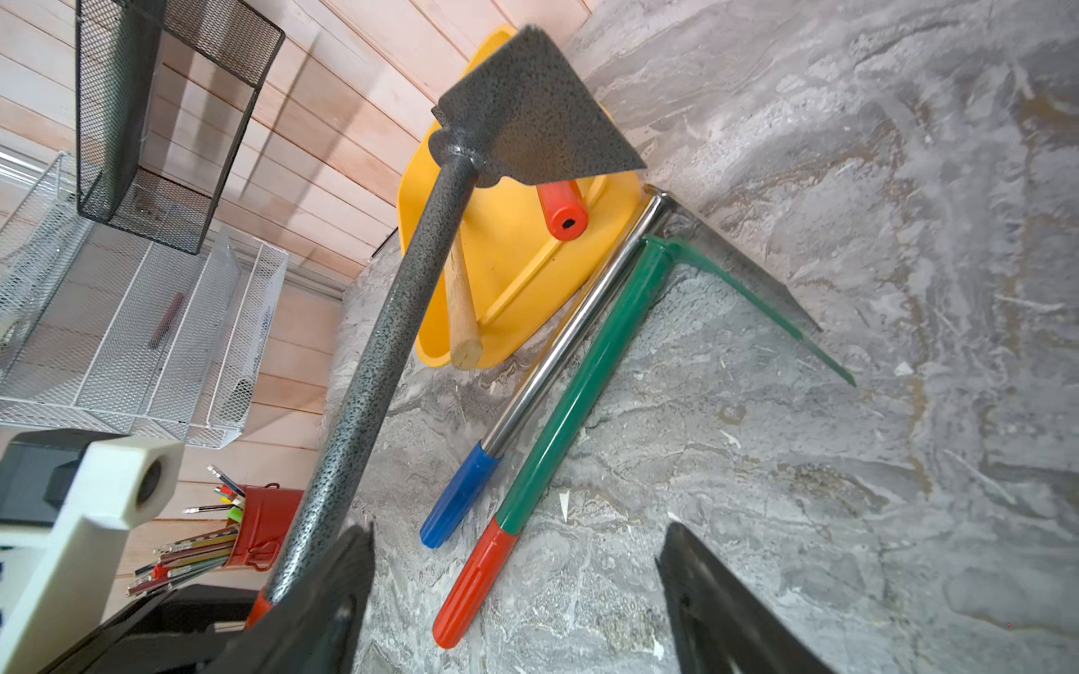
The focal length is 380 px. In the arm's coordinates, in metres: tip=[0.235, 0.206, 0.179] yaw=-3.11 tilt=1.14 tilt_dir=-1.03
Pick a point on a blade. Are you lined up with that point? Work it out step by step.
Blade: at (537, 117)
Where the gripper would land if lowered straight down: (756, 540)
Gap right in the picture ≈ -0.004 m
Gap up in the picture ≈ 0.167 m
Picture right, in the arm's axes = (cos(yaw), sin(yaw)) = (cos(-3.11), sin(-3.11)) = (-1.000, -0.032)
Picture up, in the arm's axes = (-sin(yaw), cos(yaw)) = (0.032, -1.000)
Move = gap right × picture right + gap up × picture up = -0.004 × (-1.000, -0.032) + 0.167 × (0.032, -1.000) = (0.009, -0.167) m
Target = tip + move = (0.235, 0.206) + (0.009, -0.167) = (0.244, 0.039) m
Distance to move = √(0.009² + (-0.167)²) = 0.167 m
Lined up (within 0.02 m)? 0.167 ≥ 0.02, so no
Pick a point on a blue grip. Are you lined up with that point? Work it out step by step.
Blue grip: at (460, 498)
Where the gripper would land if lowered straight down: (756, 540)
Gap right in the picture ≈ -0.232 m
Gap up in the picture ≈ 0.026 m
Picture right, in the arm's axes = (cos(yaw), sin(yaw)) = (cos(-3.11), sin(-3.11)) = (-1.000, -0.032)
Picture up, in the arm's axes = (-sin(yaw), cos(yaw)) = (0.032, -1.000)
Move = gap right × picture right + gap up × picture up = -0.232 × (-1.000, -0.032) + 0.026 × (0.032, -1.000) = (0.233, -0.019) m
Target = tip + move = (0.235, 0.206) + (0.233, -0.019) = (0.468, 0.187) m
Distance to move = √(0.233² + (-0.019)²) = 0.234 m
Lined up (within 0.02 m)? 0.234 ≥ 0.02, so no
